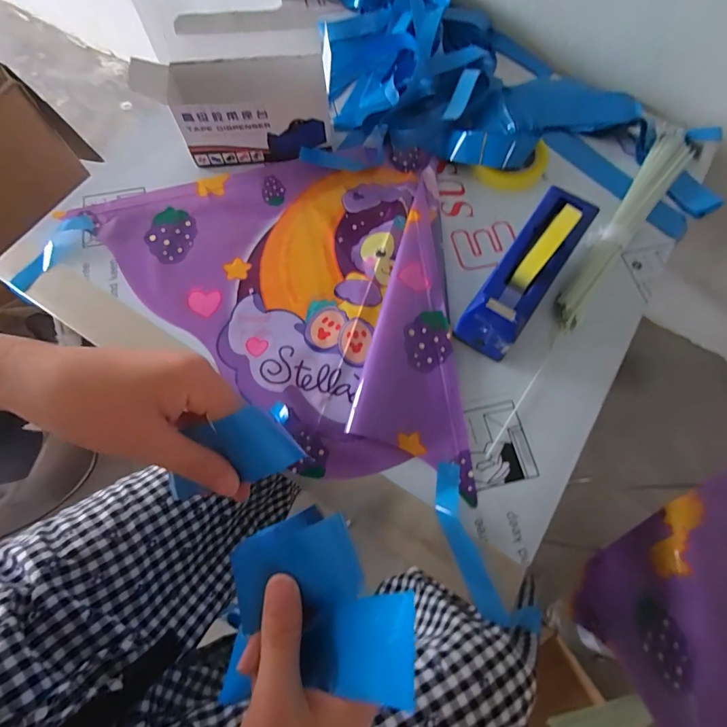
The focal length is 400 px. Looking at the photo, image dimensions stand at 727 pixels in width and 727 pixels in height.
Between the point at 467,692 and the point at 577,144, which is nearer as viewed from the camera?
the point at 467,692

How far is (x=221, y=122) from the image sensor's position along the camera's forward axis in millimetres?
545

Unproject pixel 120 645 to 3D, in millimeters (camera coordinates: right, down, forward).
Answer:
(-220, 256, 363)

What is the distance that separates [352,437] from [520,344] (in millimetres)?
246

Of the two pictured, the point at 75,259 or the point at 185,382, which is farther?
the point at 75,259

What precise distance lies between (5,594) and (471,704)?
0.409 m

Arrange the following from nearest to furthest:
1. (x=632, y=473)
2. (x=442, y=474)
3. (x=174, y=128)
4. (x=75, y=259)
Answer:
1. (x=442, y=474)
2. (x=75, y=259)
3. (x=632, y=473)
4. (x=174, y=128)

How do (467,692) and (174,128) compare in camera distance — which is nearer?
(467,692)

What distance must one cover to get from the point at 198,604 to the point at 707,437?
100.1 cm

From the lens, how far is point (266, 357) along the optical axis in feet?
1.683

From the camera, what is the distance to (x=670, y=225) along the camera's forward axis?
0.591 m

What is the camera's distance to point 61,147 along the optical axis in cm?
87.9

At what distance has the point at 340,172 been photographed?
0.599 m

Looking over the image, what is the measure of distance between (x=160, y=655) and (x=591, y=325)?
0.634m

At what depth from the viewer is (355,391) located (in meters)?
0.499

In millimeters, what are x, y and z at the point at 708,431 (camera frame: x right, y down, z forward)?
(737, 146, 854)

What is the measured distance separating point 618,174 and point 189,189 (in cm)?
64.9

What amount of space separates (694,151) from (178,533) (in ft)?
2.993

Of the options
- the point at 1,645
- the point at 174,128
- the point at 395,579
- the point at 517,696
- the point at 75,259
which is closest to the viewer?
the point at 1,645

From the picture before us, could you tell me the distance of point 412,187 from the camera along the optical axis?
0.597 m

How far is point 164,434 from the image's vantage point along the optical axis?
0.213 metres

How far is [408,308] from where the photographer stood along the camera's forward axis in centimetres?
52.3

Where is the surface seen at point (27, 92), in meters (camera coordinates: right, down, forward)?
(-0.699, -0.563, 0.833)
